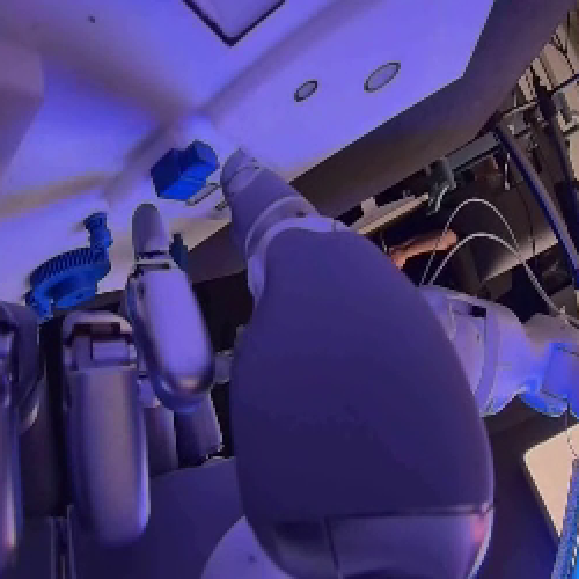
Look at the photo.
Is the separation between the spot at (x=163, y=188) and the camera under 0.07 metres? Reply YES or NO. NO
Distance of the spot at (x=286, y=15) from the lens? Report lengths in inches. ~3.8 inches
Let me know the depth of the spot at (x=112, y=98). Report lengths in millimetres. ~87 millimetres
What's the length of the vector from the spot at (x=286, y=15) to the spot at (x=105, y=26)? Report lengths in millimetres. ~63 millimetres
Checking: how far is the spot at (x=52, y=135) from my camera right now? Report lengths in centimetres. ~8.3 centimetres
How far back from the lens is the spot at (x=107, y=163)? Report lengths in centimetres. ~11.7 centimetres
